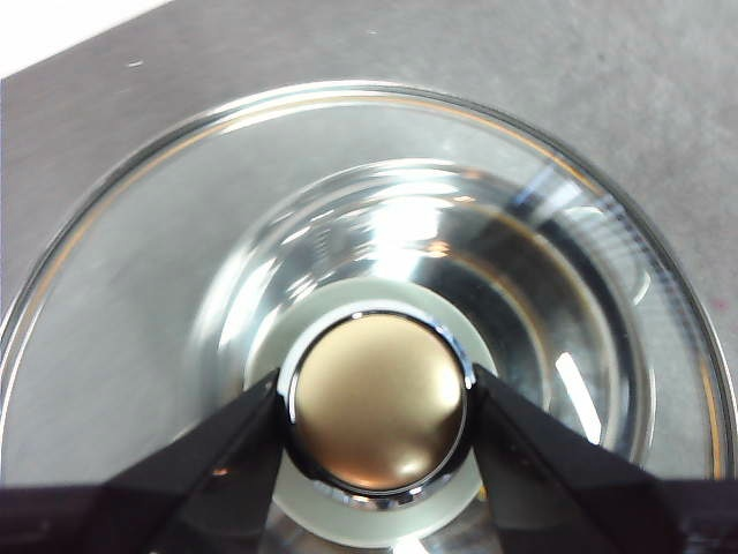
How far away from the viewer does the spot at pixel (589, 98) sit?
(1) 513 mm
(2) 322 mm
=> (1)
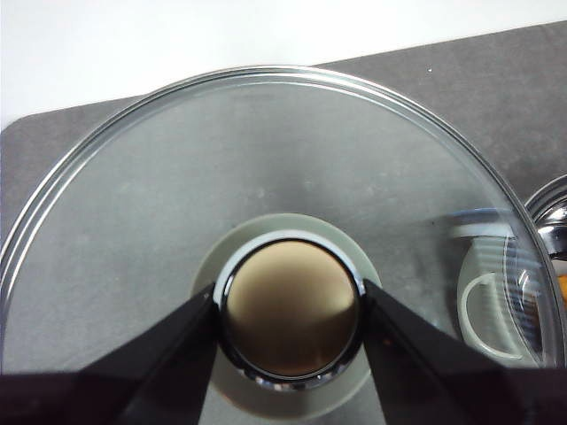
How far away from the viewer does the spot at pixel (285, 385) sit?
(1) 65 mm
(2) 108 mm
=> (2)
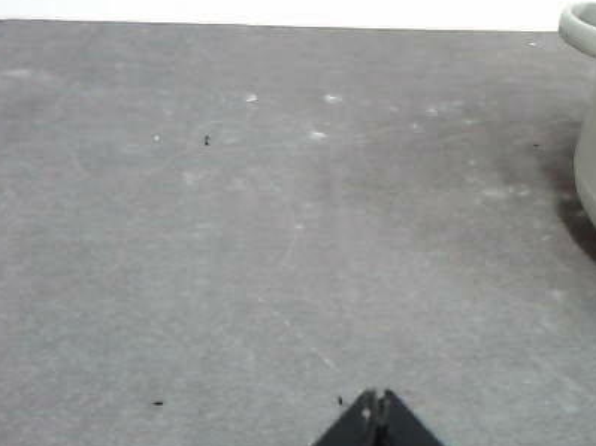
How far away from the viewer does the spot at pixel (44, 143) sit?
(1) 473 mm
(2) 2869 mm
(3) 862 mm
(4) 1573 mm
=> (1)
